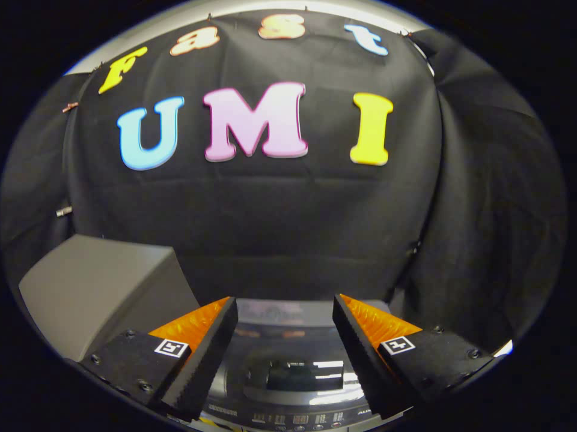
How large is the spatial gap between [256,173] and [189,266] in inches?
23.31

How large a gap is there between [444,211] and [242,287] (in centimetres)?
104.5

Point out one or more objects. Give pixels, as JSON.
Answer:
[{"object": "washer", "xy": [290, 372]}]

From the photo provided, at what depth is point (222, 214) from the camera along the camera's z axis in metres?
0.710

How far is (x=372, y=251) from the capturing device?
32.15 inches

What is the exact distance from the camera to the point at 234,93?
523 millimetres

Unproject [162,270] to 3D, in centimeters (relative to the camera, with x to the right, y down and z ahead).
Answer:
(-19.5, 9.7, 24.1)

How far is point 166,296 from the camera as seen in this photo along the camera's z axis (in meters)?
0.234

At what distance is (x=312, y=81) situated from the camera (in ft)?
1.689

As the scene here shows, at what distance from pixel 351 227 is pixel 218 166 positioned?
579 mm

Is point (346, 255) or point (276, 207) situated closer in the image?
point (276, 207)

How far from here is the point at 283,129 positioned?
23.39 inches

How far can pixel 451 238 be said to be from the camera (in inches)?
24.11

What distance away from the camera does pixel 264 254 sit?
2.607 ft

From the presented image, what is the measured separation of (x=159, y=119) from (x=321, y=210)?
76.5cm

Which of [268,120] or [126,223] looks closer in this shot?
[268,120]

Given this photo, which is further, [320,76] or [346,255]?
[346,255]

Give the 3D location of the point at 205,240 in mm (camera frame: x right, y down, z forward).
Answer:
(-345, 119, 753)
